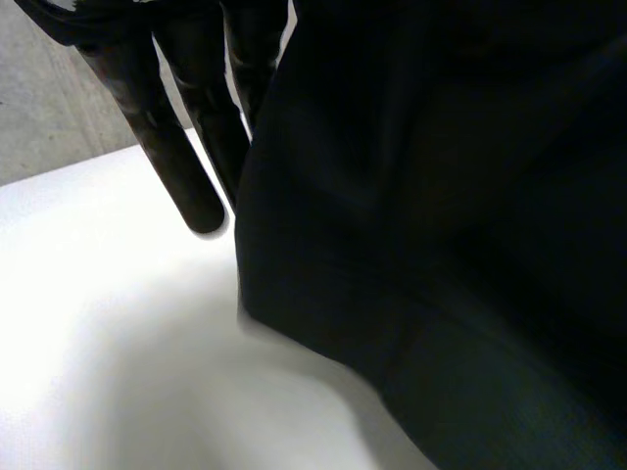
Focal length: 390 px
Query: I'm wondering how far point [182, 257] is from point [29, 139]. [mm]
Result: 364
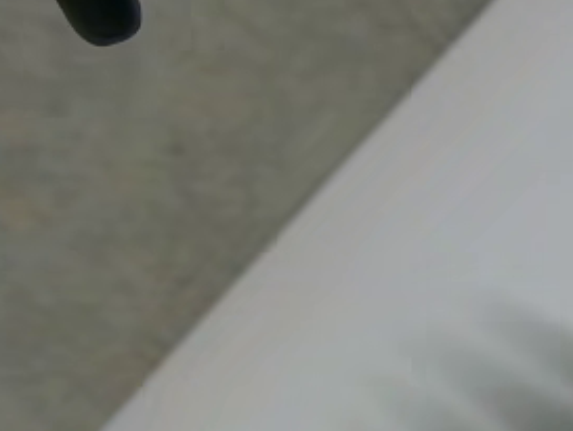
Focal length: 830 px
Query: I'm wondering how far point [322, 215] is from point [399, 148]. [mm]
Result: 76
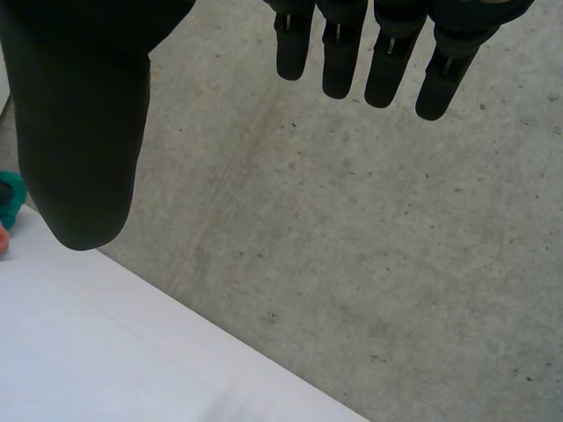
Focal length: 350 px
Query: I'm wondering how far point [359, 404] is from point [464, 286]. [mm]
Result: 290
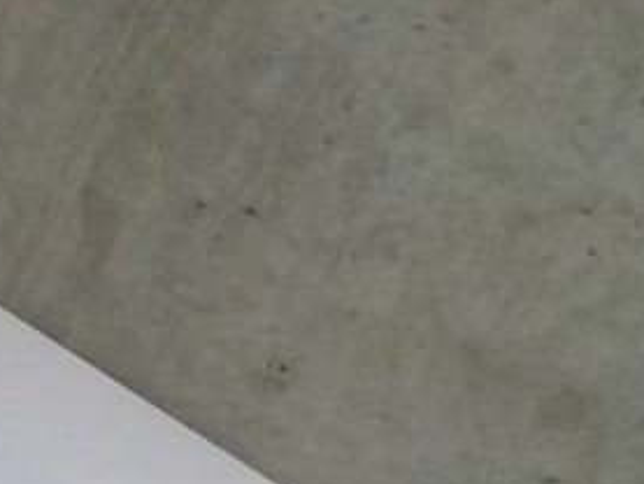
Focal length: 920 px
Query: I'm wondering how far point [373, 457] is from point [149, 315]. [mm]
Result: 196
